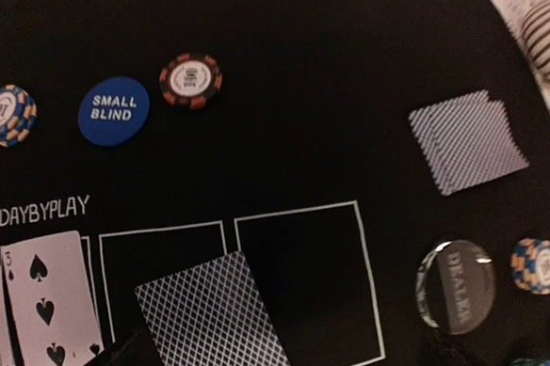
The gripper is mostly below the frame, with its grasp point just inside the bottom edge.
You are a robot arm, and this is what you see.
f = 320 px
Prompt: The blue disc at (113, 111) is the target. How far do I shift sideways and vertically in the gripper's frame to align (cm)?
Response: Go 10.6 cm left and 5.4 cm up.

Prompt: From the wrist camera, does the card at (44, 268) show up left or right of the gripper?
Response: Confirmed: left.

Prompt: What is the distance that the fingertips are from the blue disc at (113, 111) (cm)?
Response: About 16.5 cm from the blue disc at (113, 111).

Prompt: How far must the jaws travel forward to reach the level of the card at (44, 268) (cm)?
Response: 4.6 cm ahead.

